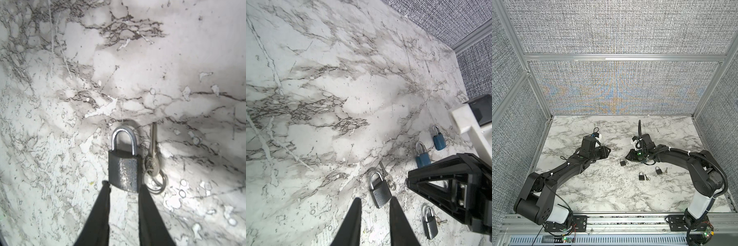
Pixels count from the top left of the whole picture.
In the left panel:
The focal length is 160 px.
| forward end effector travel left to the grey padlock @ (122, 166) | 0.039 meters. |
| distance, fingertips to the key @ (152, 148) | 0.049 meters. |
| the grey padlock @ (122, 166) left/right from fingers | 0.001 meters left. |
